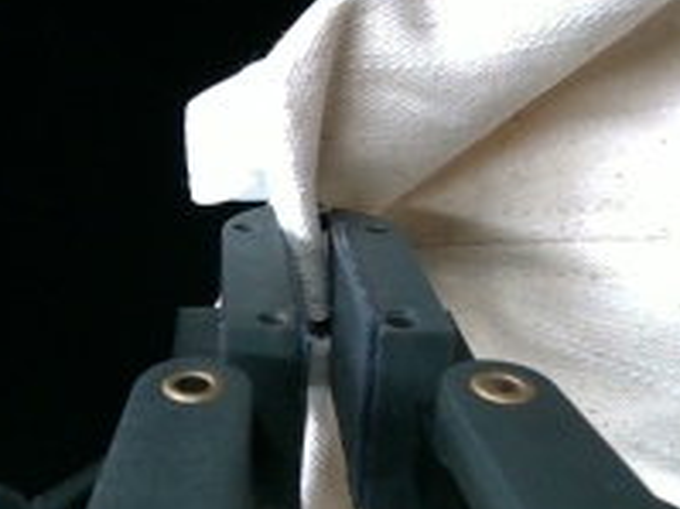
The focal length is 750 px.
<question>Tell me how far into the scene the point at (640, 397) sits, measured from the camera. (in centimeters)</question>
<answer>About 16.1 cm.</answer>
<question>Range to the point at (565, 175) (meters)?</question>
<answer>0.160 m from the camera.</answer>
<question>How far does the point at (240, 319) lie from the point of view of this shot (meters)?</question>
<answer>The camera is 0.085 m from the point at (240, 319).</answer>
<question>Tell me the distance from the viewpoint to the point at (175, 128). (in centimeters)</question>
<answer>Around 121.5 cm.</answer>
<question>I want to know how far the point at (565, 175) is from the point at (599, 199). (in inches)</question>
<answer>0.3 in</answer>
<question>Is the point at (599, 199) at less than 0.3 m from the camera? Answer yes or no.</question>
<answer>Yes</answer>
